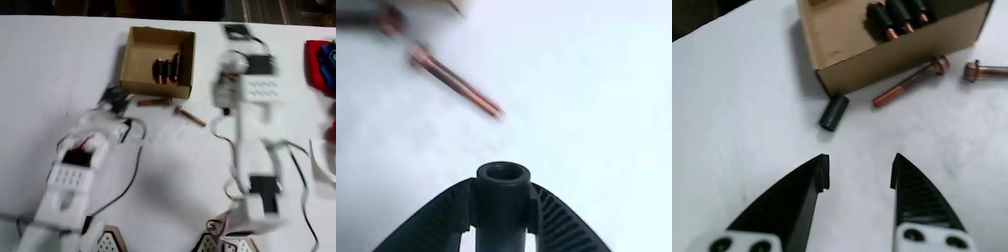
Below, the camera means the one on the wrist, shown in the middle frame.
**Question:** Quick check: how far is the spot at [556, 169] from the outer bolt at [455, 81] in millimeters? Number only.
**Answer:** 95

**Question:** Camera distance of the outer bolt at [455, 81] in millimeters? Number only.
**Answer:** 223

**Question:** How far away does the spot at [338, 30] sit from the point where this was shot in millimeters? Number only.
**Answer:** 233

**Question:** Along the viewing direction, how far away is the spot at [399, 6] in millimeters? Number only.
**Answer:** 227

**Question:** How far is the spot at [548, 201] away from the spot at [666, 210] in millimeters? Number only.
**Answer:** 164

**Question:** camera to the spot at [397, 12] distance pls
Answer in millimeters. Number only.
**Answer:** 227

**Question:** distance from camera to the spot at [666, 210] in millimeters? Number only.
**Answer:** 243

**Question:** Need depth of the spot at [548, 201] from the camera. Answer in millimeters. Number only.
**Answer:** 121

